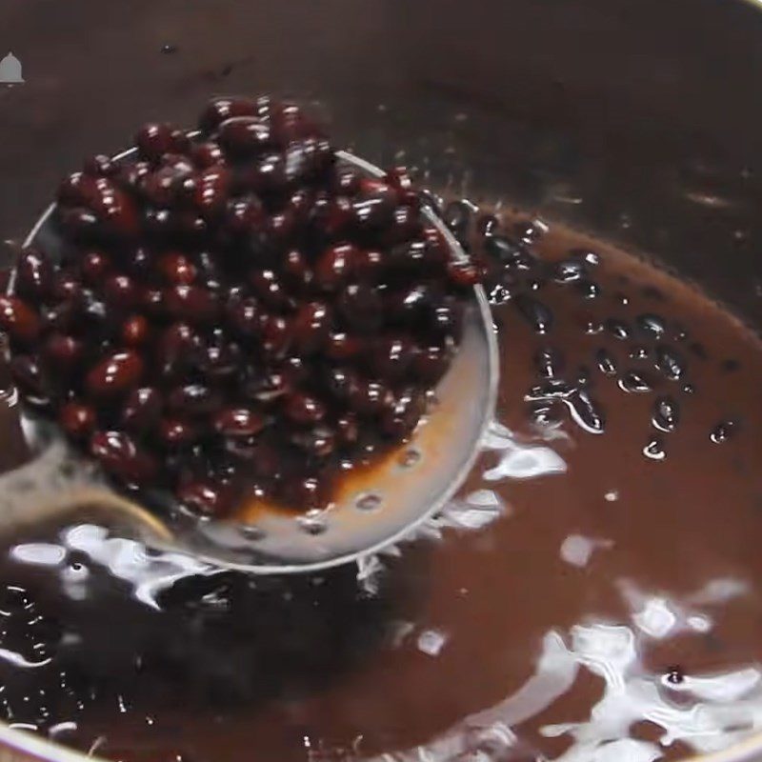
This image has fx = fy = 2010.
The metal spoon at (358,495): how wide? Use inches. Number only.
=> 3.8
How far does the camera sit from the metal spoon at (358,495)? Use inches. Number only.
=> 16.7
